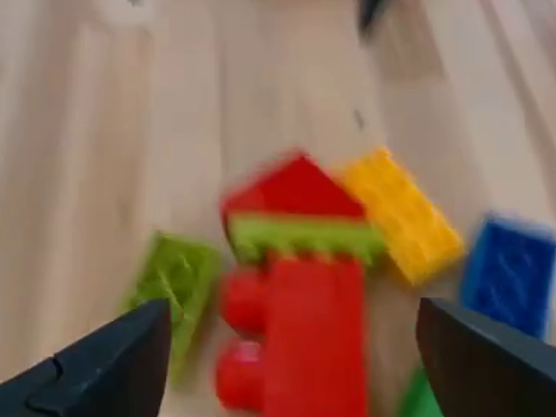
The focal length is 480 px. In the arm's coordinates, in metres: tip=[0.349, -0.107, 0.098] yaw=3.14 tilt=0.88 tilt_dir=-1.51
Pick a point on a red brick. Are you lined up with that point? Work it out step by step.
Red brick: at (296, 354)
Going straight down, the gripper lands at: (302, 393)
Gap right in the image ≈ -0.002 m
Gap up in the image ≈ 0.014 m
Image right, in the arm's axes = (cos(yaw), sin(yaw)) = (cos(3.14), sin(3.14)) = (-1.000, 0.002)
Image up, in the arm's axes = (-sin(yaw), cos(yaw)) = (-0.002, -1.000)
Move = gap right × image right + gap up × image up = -0.002 × (-1.000, 0.002) + 0.014 × (-0.002, -1.000) = (0.002, -0.014) m
Goal = tip + move = (0.349, -0.107) + (0.002, -0.014) = (0.351, -0.121) m
Distance to move = √(0.002² + (-0.014)²) = 0.014 m
Lined up (within 0.02 m)? 0.014 < 0.02, so yes
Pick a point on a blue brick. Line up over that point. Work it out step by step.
Blue brick: at (508, 271)
Going straight down, the gripper lands at: (302, 393)
Gap right in the image ≈ 0.089 m
Gap up in the image ≈ 0.049 m
Image right, in the arm's axes = (cos(yaw), sin(yaw)) = (cos(3.14), sin(3.14)) = (-1.000, 0.002)
Image up, in the arm's axes = (-sin(yaw), cos(yaw)) = (-0.002, -1.000)
Move = gap right × image right + gap up × image up = 0.089 × (-1.000, 0.002) + 0.049 × (-0.002, -1.000) = (-0.089, -0.049) m
Goal = tip + move = (0.349, -0.107) + (-0.089, -0.049) = (0.260, -0.156) m
Distance to move = √((-0.089)² + (-0.049)²) = 0.102 m
Lined up before moving (within 0.02 m)? 0.102 ≥ 0.02, so no
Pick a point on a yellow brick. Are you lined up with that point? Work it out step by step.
Yellow brick: at (405, 214)
Going straight down, the gripper lands at: (302, 393)
Gap right in the image ≈ 0.050 m
Gap up in the image ≈ 0.078 m
Image right, in the arm's axes = (cos(yaw), sin(yaw)) = (cos(3.14), sin(3.14)) = (-1.000, 0.002)
Image up, in the arm's axes = (-sin(yaw), cos(yaw)) = (-0.002, -1.000)
Move = gap right × image right + gap up × image up = 0.050 × (-1.000, 0.002) + 0.078 × (-0.002, -1.000) = (-0.050, -0.078) m
Goal = tip + move = (0.349, -0.107) + (-0.050, -0.078) = (0.299, -0.185) m
Distance to move = √((-0.050)² + (-0.078)²) = 0.093 m
Lined up (within 0.02 m)? 0.093 ≥ 0.02, so no
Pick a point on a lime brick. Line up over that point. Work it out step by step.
Lime brick: at (175, 276)
Going straight down, the gripper lands at: (302, 393)
Gap right in the image ≈ -0.054 m
Gap up in the image ≈ 0.054 m
Image right, in the arm's axes = (cos(yaw), sin(yaw)) = (cos(3.14), sin(3.14)) = (-1.000, 0.002)
Image up, in the arm's axes = (-sin(yaw), cos(yaw)) = (-0.002, -1.000)
Move = gap right × image right + gap up × image up = -0.054 × (-1.000, 0.002) + 0.054 × (-0.002, -1.000) = (0.054, -0.054) m
Goal = tip + move = (0.349, -0.107) + (0.054, -0.054) = (0.403, -0.161) m
Distance to move = √(0.054² + (-0.054)²) = 0.076 m
Lined up before moving (within 0.02 m)? 0.076 ≥ 0.02, so no
